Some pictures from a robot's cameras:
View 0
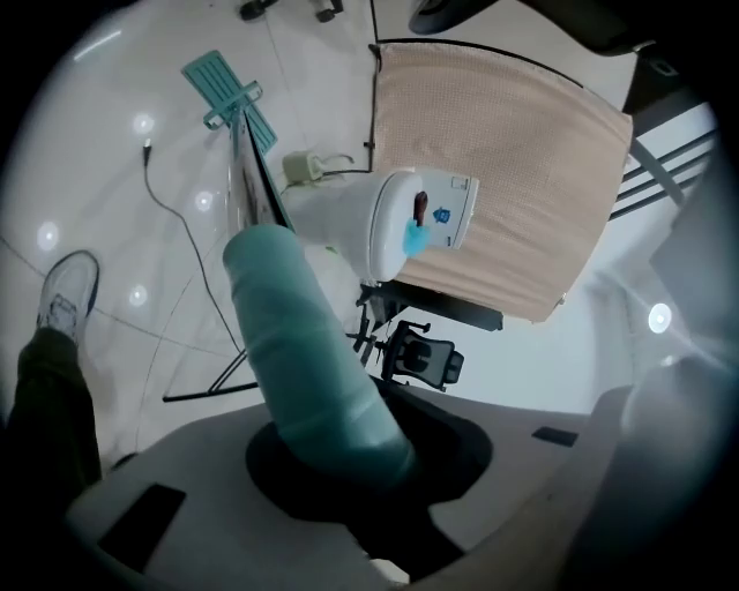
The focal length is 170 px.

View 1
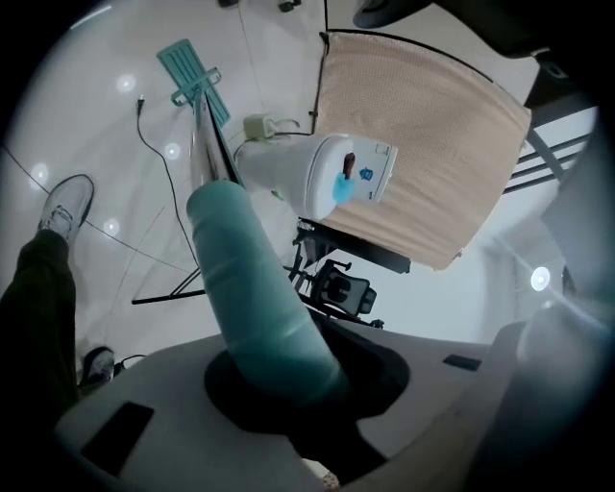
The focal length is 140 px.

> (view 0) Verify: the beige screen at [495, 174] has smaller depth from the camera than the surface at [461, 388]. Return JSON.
{"estimate": true}
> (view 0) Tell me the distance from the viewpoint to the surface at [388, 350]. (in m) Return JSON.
{"estimate_m": 1.606}
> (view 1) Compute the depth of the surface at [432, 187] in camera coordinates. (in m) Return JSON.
{"estimate_m": 1.046}
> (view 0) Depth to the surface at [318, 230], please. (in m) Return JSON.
{"estimate_m": 0.533}
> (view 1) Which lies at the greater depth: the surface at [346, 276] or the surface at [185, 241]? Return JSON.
{"estimate": "surface at [346, 276]"}
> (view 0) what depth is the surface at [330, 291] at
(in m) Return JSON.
{"estimate_m": 1.168}
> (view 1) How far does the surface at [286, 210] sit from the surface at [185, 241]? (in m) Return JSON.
{"estimate_m": 0.930}
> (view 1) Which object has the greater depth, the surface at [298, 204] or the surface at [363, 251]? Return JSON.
{"estimate": "surface at [363, 251]"}
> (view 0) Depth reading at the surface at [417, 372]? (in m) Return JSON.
{"estimate_m": 1.749}
